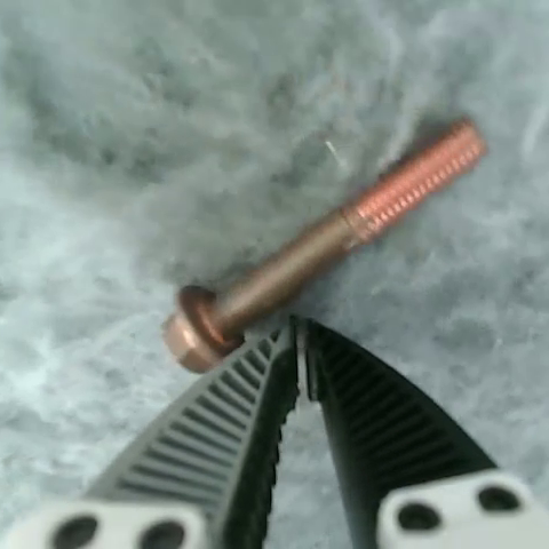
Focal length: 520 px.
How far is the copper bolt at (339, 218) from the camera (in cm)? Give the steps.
Actual size ≈ 7.4 cm
Endpoints: (171, 348), (467, 120)
Size in pixels = sqrt((467 - 171)^2 + (348 - 120)^2) = 374 px
Depth = focal length * actual size / size in pixels = 520 * 7.4 / 374 = 10.3 cm
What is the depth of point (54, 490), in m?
0.139
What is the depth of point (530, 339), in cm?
11.7
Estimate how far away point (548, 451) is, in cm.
13.4
